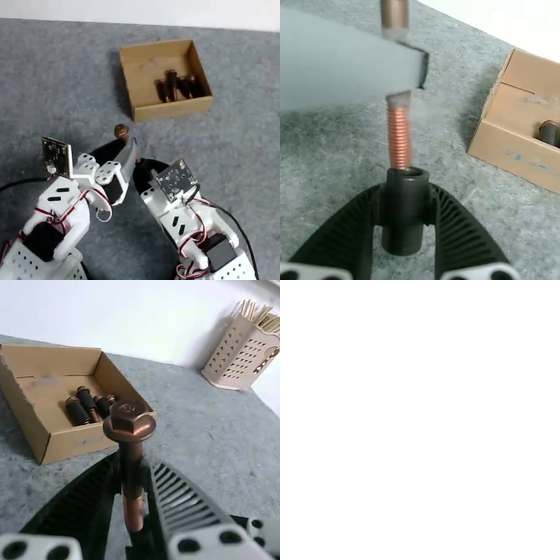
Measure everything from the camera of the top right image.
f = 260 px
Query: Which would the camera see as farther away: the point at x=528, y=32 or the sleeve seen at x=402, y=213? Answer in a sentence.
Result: Comparing the sleeve seen at x=402, y=213 and the point at x=528, y=32, the more distant object is the point at x=528, y=32.
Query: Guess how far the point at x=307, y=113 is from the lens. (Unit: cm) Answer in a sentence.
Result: The camera sees the point at x=307, y=113 at a depth of 28.4 cm.
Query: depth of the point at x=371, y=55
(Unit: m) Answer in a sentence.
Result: From the viewpoint of this photo, the point at x=371, y=55 is 0.078 m away.
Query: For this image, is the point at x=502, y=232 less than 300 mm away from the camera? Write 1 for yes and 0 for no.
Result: 1
